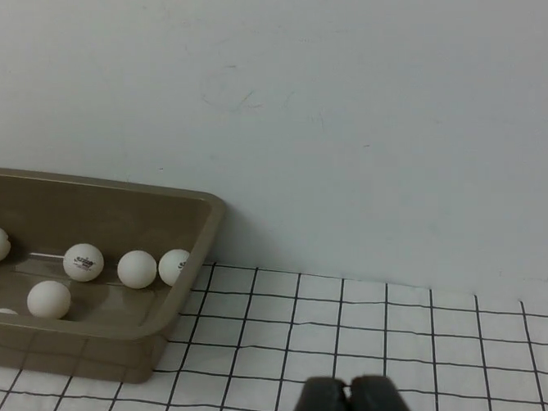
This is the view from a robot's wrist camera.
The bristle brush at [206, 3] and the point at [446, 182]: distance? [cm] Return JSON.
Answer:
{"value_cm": null}
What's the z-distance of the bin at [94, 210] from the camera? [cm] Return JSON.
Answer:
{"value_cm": 80.9}
